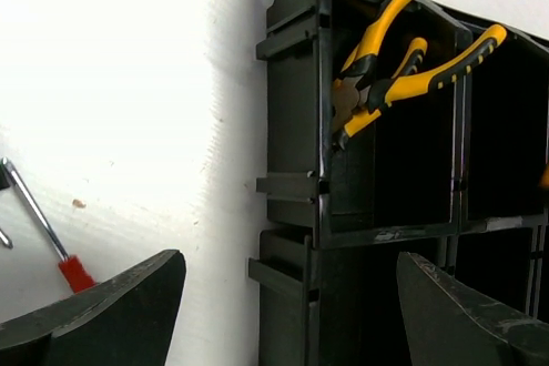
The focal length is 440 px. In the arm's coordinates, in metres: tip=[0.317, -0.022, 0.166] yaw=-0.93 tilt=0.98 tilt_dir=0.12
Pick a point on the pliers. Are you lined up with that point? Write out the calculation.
Pliers: pixel (361, 97)
Going straight down, the gripper lands at: (155, 223)
Gap right in the picture: about 0.118 m
Gap up in the picture: about 0.082 m
Picture right, in the arm's axes = (cos(yaw), sin(yaw)) = (cos(-0.93), sin(-0.93)) = (0.598, -0.802)
Picture up, in the arm's axes = (-sin(yaw), cos(yaw)) = (0.802, 0.598)
Move = gap right * picture right + gap up * picture up = 0.118 * (0.598, -0.802) + 0.082 * (0.802, 0.598) = (0.136, -0.046) m
Goal = tip + move = (0.317, -0.022) + (0.136, -0.046) = (0.453, -0.068) m
Distance to move = sqrt(0.136^2 + (-0.046)^2) = 0.144 m
Lined up (within 0.02 m)? 0.144 >= 0.02, so no
